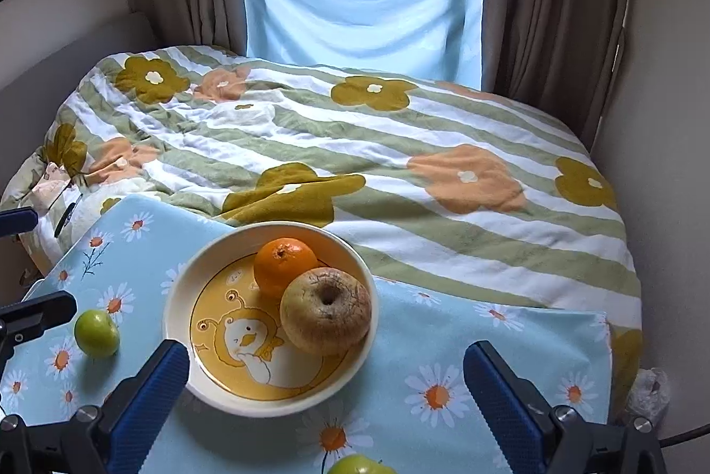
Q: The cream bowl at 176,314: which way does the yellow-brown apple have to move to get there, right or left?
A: Left.
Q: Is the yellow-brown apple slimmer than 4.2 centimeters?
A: No.
